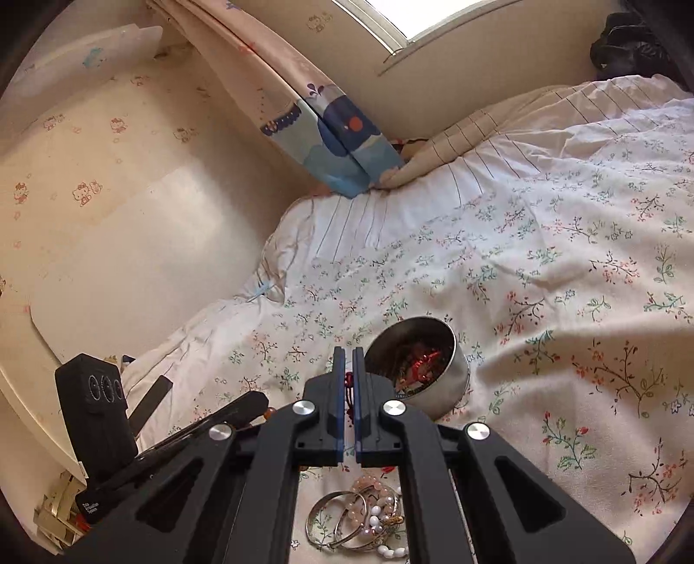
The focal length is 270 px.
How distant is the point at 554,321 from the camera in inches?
6.55

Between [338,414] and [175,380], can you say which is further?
[175,380]

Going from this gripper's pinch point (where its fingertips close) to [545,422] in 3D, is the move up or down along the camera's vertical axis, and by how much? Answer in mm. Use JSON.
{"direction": "down", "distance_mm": 56}

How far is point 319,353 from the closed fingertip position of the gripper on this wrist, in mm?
325

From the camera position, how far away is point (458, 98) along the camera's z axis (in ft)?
2.362

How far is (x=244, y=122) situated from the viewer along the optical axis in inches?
42.52

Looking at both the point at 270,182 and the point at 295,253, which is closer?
the point at 295,253

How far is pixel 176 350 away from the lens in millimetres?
568

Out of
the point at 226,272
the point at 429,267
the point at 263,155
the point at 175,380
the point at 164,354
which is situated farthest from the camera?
the point at 263,155

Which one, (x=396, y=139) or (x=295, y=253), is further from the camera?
(x=396, y=139)

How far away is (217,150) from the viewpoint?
0.985 meters

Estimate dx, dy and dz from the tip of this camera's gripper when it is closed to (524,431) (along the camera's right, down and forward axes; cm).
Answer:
(12.5, 6.5, 1.2)

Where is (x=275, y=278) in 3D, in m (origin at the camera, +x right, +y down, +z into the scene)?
(-0.227, -0.040, 0.811)

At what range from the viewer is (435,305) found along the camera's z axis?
0.319 meters

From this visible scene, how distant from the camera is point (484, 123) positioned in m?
0.606

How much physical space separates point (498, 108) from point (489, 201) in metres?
0.467

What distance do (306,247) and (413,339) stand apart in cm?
55.8

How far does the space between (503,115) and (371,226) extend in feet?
1.785

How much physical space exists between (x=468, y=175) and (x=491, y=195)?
0.168m

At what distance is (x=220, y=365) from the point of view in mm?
471

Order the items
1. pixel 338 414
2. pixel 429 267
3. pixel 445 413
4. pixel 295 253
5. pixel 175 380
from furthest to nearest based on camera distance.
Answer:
pixel 295 253, pixel 175 380, pixel 429 267, pixel 445 413, pixel 338 414

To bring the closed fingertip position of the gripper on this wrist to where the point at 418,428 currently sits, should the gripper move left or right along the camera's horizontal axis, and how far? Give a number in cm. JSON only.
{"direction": "right", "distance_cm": 1.9}

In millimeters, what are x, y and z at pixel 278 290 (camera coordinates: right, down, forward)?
(-201, -1, 749)

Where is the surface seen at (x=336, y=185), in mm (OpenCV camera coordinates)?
(-44, -384, 923)

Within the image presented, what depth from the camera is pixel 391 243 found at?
0.576 m

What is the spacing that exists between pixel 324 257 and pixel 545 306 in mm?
611

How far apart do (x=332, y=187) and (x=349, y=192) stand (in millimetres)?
71
